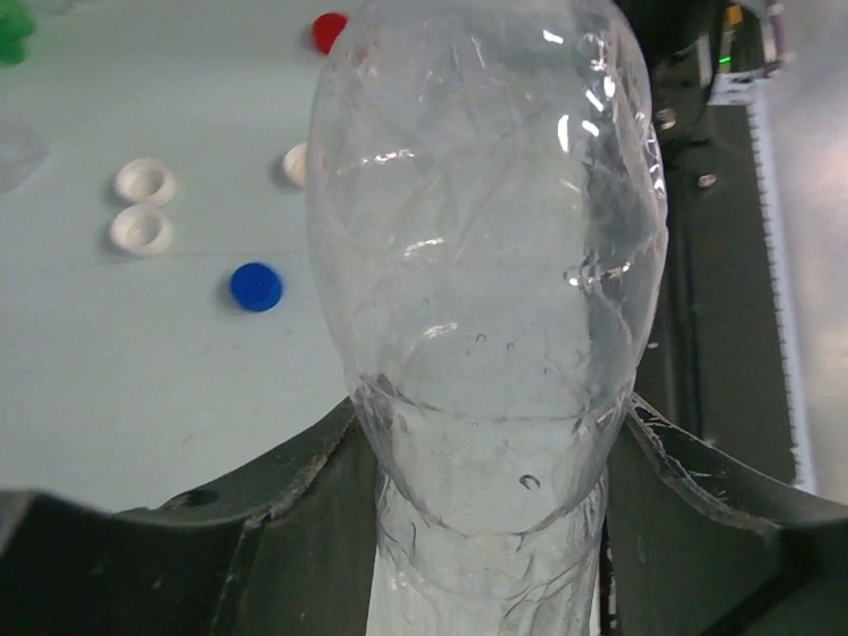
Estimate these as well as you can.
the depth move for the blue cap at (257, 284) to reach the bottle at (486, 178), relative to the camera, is closer
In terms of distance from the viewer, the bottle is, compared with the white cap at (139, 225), closer.
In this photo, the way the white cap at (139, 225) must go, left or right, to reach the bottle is right.
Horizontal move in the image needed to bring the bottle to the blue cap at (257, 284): left.
